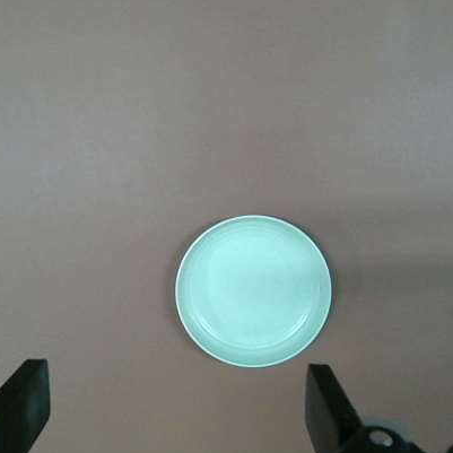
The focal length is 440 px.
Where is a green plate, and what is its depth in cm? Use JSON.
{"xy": [253, 290], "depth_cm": 58.2}
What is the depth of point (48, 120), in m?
0.57
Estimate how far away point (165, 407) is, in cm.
60.4
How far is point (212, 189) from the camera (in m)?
0.58
